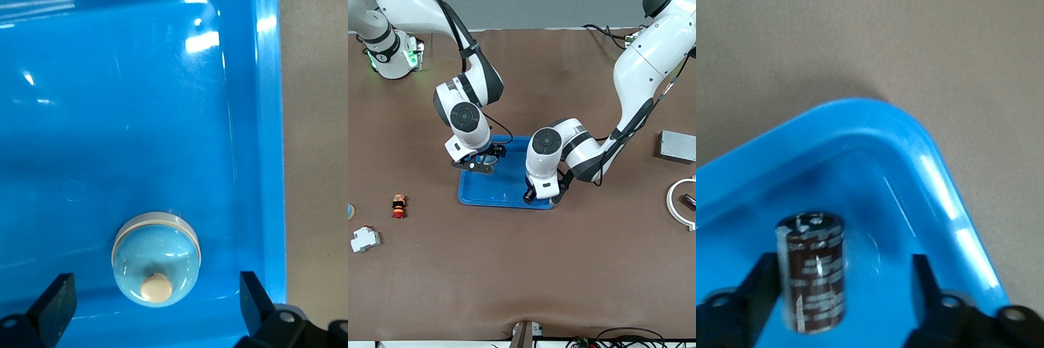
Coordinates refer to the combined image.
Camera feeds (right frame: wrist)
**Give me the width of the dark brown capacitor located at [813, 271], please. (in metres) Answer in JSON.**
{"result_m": 0.027}

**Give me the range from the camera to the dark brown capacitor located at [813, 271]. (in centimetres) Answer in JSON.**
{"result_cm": 13.7}

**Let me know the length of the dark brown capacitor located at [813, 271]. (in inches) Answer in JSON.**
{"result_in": 2.0}

